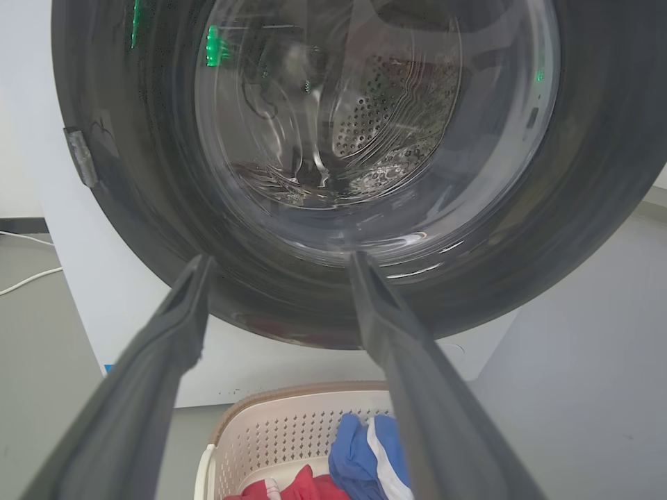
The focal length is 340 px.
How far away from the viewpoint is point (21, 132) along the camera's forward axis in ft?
0.82

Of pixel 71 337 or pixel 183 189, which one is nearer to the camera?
pixel 183 189

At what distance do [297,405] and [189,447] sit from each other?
19.5 centimetres

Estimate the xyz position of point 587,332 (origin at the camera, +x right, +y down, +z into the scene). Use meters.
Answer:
(0.582, 0.189, 0.834)

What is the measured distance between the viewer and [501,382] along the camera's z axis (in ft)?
2.25

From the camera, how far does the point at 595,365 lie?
75.4 cm

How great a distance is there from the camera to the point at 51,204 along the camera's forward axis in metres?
0.29

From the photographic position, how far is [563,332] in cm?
82.3

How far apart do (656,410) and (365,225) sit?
2.337 ft

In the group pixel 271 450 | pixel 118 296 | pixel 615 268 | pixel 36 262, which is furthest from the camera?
pixel 615 268

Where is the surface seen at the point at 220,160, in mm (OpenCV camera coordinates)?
(-111, -88, 323)

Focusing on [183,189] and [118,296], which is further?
[118,296]

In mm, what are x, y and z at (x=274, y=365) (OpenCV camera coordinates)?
(-87, 169, 495)

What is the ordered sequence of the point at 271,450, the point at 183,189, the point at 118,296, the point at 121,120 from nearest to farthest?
1. the point at 121,120
2. the point at 183,189
3. the point at 118,296
4. the point at 271,450

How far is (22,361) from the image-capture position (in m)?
0.56

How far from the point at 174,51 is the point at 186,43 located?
0.041 ft

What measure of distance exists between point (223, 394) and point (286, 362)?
0.378 feet

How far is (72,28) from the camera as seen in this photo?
20.4 cm

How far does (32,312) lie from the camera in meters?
0.66

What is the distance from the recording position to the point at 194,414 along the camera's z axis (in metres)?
0.53

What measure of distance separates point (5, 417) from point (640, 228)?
1862 mm

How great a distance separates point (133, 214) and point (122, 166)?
44 millimetres

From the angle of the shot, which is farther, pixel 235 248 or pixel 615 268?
pixel 615 268
